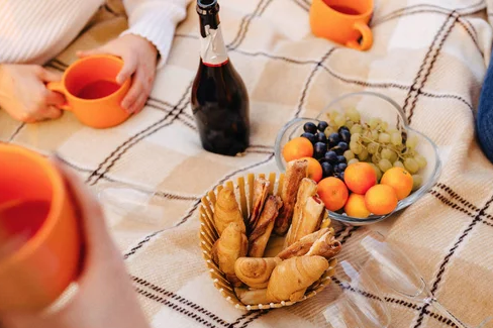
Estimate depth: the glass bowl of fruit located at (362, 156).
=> Approximately 40.6 in.
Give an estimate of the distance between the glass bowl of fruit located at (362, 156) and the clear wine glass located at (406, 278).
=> Approximately 7.1 in.
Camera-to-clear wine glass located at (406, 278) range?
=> Approximately 37.0 in.
